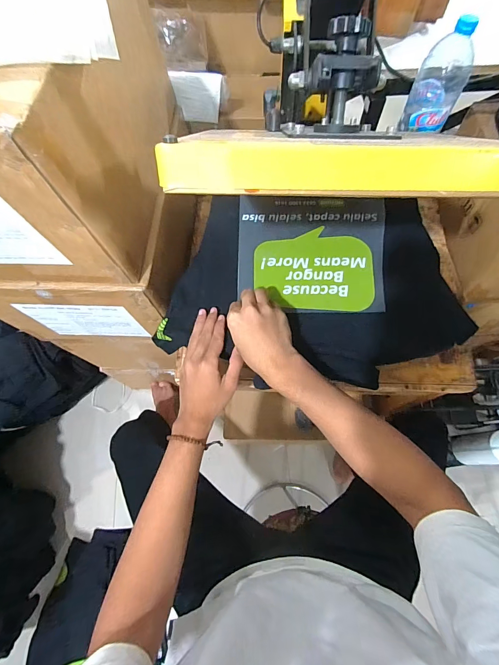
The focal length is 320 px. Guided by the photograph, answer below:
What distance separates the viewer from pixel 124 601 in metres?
0.345

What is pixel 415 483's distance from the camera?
1.184ft

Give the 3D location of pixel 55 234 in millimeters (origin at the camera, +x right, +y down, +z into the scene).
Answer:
(-236, -120, 405)

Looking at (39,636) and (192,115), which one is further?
(39,636)

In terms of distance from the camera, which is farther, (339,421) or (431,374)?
(431,374)

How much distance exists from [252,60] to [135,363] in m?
0.865

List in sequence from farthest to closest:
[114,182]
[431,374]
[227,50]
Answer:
[227,50] → [431,374] → [114,182]

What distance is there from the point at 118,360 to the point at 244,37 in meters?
0.890

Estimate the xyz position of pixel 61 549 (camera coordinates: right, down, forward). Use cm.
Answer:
(-57.8, 67.3, 102.2)

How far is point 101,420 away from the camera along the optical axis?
1182mm

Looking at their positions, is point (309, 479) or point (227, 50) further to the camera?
point (309, 479)

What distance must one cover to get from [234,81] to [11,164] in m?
0.726

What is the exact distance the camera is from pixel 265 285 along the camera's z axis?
0.537 m

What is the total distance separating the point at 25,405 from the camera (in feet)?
3.015

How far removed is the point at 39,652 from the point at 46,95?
130.8 cm

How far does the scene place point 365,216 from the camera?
0.578 meters

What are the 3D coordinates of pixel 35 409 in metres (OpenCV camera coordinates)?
(-0.595, 0.217, 0.928)

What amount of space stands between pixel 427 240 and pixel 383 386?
0.936ft

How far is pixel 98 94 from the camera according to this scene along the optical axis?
1.304 feet

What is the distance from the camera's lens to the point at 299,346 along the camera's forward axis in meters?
0.500

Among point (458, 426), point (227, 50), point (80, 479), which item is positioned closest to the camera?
point (227, 50)

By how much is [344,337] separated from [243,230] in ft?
0.860

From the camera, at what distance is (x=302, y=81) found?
0.416 meters
